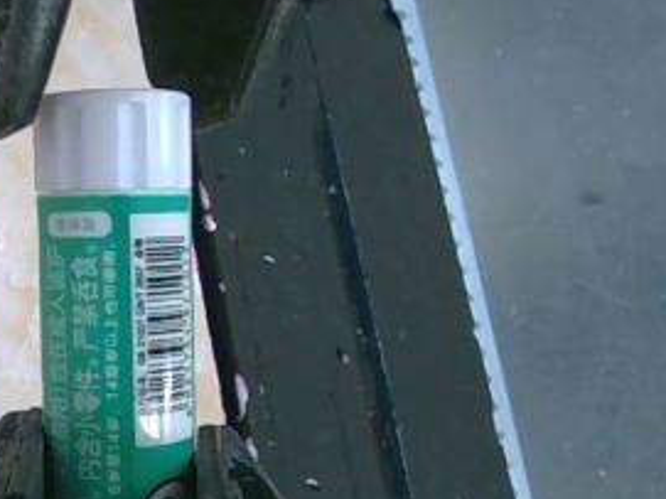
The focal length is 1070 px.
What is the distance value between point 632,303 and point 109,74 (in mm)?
266

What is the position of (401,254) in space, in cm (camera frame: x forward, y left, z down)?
(41.1, -2.4, 0.2)

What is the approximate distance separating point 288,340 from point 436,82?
14.6 cm

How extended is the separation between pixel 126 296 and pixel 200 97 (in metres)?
0.04

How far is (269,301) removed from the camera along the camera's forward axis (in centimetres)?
36.6

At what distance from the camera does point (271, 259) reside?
14.66 inches

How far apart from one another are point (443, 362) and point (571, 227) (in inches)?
4.40

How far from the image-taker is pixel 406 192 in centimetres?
42.3

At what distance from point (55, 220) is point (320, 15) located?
31.0 cm

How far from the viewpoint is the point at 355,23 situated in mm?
433

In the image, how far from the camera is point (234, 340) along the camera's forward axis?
351 mm

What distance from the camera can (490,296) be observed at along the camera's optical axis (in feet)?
1.44

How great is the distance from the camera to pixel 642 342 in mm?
497

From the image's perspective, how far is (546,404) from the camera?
0.44m

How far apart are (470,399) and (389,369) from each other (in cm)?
4.1

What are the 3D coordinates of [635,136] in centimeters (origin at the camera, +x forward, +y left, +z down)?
(54.5, -13.9, -5.2)

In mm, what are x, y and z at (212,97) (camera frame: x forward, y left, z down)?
(149, 17, -21)

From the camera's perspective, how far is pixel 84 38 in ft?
1.15
